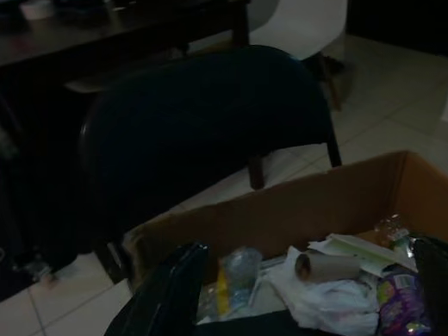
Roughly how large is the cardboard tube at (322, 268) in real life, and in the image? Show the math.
Real span ≈ 10.0 cm
Edges: (295, 266), (359, 271)
Span in the image = √((359 - 295)² + (271 - 266)²) = 64 px
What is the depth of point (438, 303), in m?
0.09
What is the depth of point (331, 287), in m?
0.51
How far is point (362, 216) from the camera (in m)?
0.65
